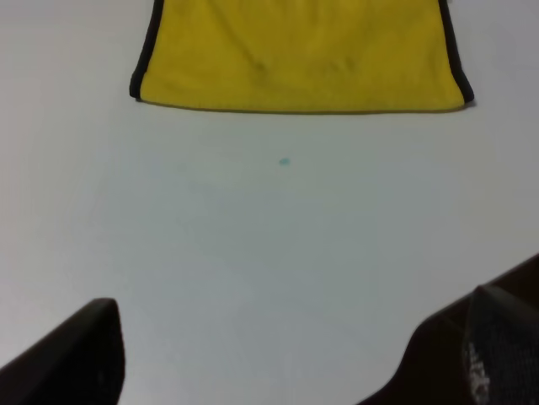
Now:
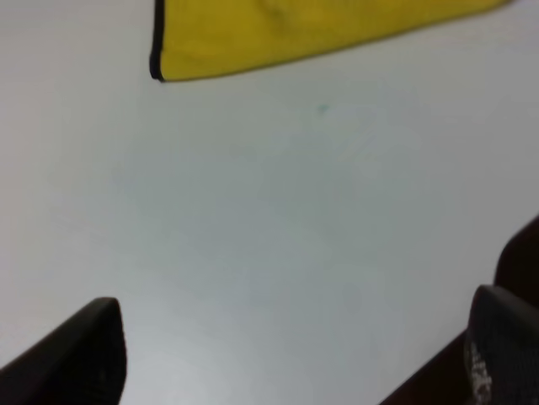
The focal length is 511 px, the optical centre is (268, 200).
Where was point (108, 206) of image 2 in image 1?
[56, 203]
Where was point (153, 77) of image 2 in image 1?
[131, 95]
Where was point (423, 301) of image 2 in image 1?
[340, 353]
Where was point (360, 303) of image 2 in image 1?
[283, 343]
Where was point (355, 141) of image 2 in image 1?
[308, 196]
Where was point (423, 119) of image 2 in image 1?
[371, 191]
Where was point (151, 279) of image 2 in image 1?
[83, 283]
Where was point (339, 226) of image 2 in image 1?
[278, 269]
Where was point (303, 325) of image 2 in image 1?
[225, 354]
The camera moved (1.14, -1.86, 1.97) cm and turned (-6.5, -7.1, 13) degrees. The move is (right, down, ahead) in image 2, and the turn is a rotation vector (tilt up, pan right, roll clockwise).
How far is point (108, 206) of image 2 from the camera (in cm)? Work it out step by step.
Same point in image 1: (56, 203)
Lens distortion: small
Corrected for the turn = (56, 203) rotated by (6.5, 7.1, -13) degrees = (126, 185)
Shift in y = 185 − 206 = -21 px
Pixels from centre = 185 − 200 = -15 px
Depth = (focal length × move down − pixels from centre × move ahead) ÷ shift = (511 × (-1.86) − (-15) × 1.97) ÷ (-21) = (-950.46 − (-29.55)) ÷ (-21) = -920.91 ÷ (-21) = 43.9 cm
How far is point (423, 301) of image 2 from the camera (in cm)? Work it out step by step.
Same point in image 1: (340, 353)
Lens distortion: small
Corrected for the turn = (340, 353) rotated by (6.5, 7.1, -13) degrees = (429, 268)
Shift in y = 268 − 301 = -33 px
Pixels from centre = 268 − 200 = 68 px
Depth = (focal length × move down − pixels from centre × move ahead) ÷ shift = (511 × (-1.86) − 68 × 1.97) ÷ (-33) = (-950.46 − 133.96) ÷ (-33) = -1084.42 ÷ (-33) = 32.9 cm
